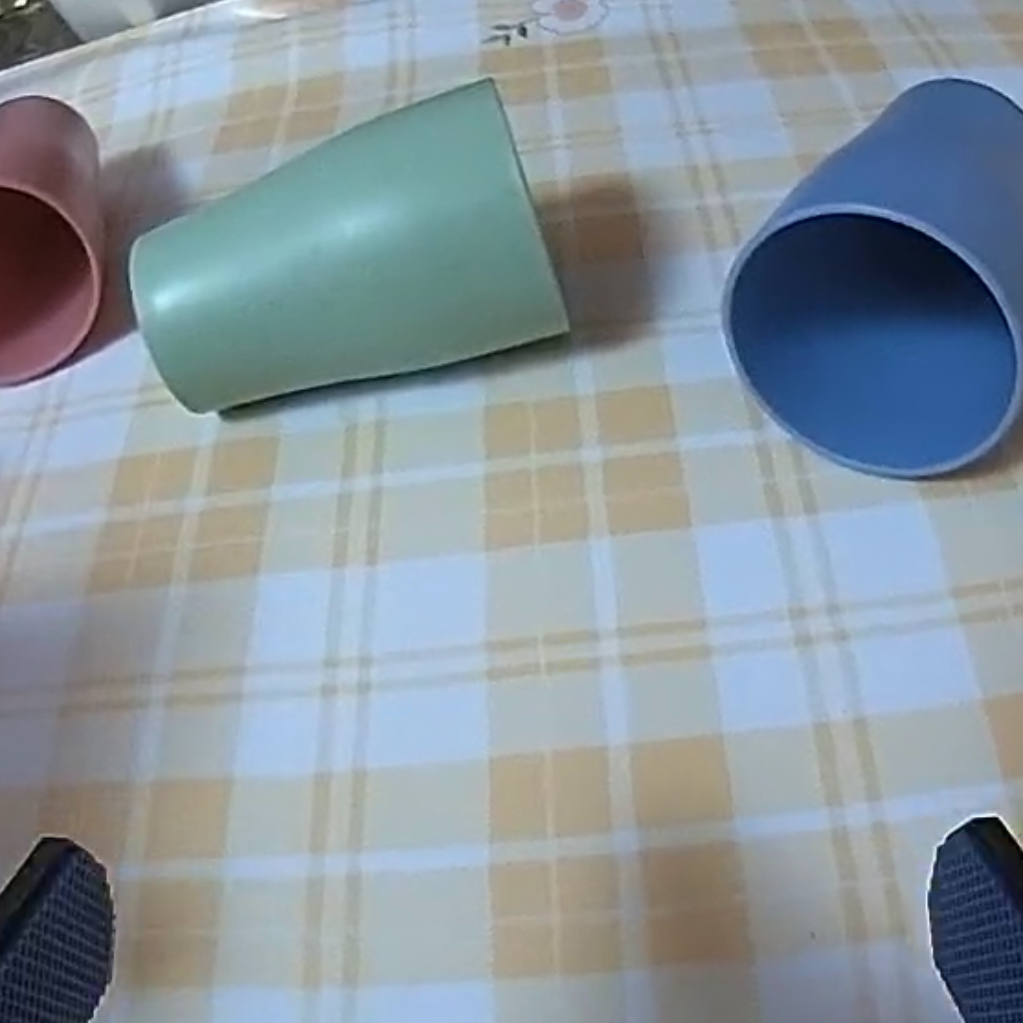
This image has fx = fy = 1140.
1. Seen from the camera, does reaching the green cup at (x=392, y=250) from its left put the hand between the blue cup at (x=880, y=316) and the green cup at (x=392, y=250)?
no
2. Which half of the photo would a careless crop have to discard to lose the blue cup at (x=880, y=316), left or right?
right
